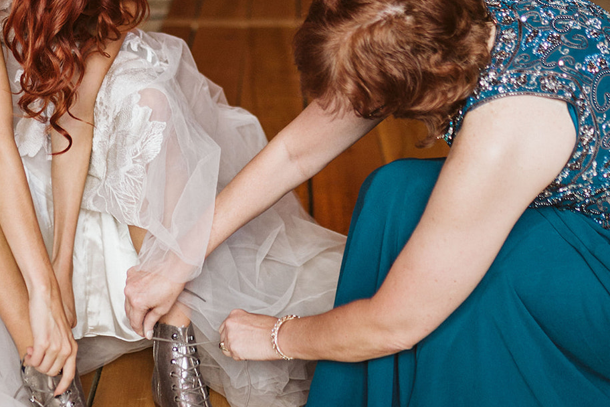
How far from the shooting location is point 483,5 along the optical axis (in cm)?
120

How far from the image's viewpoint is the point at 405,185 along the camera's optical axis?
1360 millimetres

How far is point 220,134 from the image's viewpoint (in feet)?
6.21

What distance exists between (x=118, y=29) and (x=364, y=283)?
67 centimetres

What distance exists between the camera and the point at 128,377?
1652mm

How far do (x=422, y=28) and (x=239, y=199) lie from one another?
538 millimetres

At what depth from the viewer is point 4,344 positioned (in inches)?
58.4

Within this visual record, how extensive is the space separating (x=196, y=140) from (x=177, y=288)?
0.29 meters

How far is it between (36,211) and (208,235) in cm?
36

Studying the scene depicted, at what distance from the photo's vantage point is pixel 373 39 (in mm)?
1089

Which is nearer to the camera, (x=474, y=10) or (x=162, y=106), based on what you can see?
(x=474, y=10)

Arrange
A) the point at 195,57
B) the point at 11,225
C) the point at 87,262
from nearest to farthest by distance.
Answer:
the point at 11,225, the point at 87,262, the point at 195,57

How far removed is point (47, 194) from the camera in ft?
5.36

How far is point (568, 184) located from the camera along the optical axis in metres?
1.24

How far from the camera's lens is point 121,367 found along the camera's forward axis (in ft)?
5.52

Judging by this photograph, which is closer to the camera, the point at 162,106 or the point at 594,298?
the point at 594,298

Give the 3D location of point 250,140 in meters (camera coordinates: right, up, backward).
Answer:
(-0.13, 0.14, -1.96)

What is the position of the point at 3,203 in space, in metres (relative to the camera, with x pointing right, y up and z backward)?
(-0.49, 0.00, -1.37)

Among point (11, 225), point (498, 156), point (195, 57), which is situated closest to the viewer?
point (498, 156)

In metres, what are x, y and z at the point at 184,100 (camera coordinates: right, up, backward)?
(-0.24, 0.20, -1.66)

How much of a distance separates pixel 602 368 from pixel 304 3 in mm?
2967

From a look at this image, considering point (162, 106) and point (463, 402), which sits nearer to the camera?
point (463, 402)

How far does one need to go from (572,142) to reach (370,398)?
0.50 meters
